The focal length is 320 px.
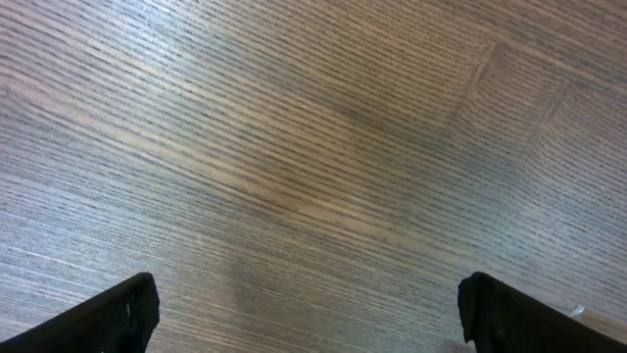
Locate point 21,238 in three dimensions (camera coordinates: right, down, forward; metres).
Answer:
(-0.125, 0.026, 0.133)

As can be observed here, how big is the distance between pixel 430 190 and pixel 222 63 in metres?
0.101

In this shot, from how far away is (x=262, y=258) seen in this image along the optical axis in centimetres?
14.1

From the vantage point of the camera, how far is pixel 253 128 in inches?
5.08

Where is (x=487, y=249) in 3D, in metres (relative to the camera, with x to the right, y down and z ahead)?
(0.079, 0.033, 0.146)

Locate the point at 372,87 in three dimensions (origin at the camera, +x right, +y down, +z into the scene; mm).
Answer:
(23, -36, 128)

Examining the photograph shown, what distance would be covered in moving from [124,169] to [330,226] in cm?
8.9

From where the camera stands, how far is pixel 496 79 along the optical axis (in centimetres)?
13.0

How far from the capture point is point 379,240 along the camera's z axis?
142 mm

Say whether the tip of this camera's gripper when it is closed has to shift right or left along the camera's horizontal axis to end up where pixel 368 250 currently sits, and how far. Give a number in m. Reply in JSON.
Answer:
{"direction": "right", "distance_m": 0.025}

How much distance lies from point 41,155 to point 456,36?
17.3cm

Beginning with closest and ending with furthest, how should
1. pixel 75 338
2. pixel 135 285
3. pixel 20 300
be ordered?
1. pixel 75 338
2. pixel 135 285
3. pixel 20 300

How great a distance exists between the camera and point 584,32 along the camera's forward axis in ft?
0.420

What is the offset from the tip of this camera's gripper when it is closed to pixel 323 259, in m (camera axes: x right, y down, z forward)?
(0.005, 0.003, 0.047)

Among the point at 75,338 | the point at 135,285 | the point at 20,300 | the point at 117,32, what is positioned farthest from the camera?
the point at 20,300

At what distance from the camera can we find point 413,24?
12.4 centimetres

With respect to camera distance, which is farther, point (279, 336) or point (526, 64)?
point (279, 336)

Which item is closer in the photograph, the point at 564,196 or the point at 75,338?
the point at 75,338

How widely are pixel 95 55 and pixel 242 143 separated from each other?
64mm

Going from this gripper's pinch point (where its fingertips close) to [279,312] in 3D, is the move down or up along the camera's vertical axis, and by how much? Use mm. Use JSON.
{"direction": "down", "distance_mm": 29}

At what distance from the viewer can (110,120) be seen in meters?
0.125

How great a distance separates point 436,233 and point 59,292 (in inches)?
6.69

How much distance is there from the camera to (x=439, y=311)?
0.151m

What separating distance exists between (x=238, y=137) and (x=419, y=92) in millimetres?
76

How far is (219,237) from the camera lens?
5.43 inches

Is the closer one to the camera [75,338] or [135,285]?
[75,338]

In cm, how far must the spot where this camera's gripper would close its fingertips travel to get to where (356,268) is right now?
5.3
